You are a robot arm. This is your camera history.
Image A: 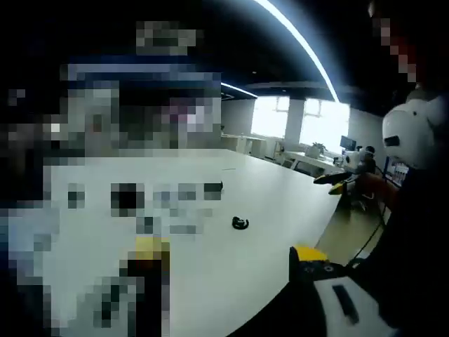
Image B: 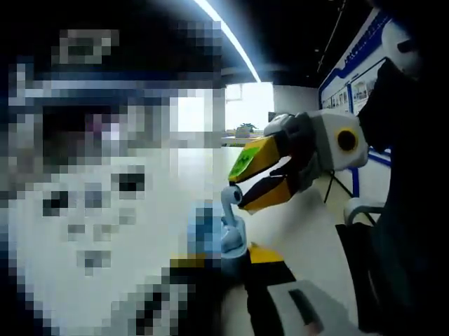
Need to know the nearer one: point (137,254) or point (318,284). point (318,284)
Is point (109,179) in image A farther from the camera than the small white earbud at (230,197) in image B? yep
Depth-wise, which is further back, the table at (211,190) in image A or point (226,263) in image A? the table at (211,190) in image A
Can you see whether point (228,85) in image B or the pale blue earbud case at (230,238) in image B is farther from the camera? point (228,85) in image B
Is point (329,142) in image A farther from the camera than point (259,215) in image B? yep
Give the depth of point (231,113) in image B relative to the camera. 426.5cm
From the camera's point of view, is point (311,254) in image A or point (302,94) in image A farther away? point (302,94) in image A
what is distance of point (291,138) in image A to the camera 457.8cm
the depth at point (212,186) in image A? 55.6cm
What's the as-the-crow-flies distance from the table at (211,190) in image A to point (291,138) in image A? 480.0cm
